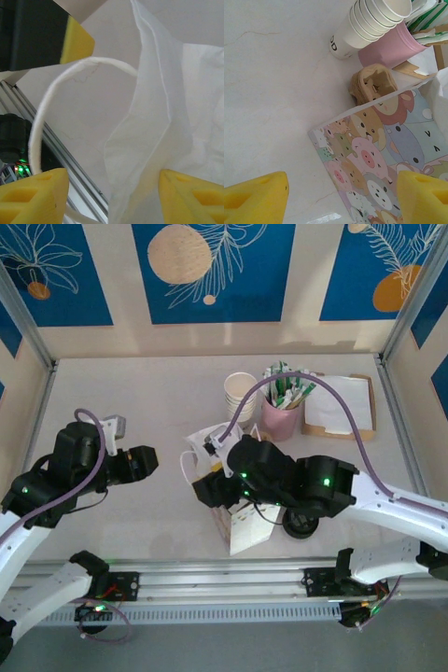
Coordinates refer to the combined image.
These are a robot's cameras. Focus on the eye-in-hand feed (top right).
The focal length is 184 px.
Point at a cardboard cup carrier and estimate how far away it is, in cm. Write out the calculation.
Pixel: (374, 84)
Endpoints: (349, 92), (391, 74)
Size in pixels = sqrt((391 - 349)^2 + (92 - 74)^2) = 46 px
Actual size: about 10.9 cm
Distance from the camera = focal length * actual size / size in pixels = 184 * 10.9 / 46 = 43.6 cm
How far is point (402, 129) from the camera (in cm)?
18.0
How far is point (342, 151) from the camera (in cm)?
29.2
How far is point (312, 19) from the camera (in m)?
0.453
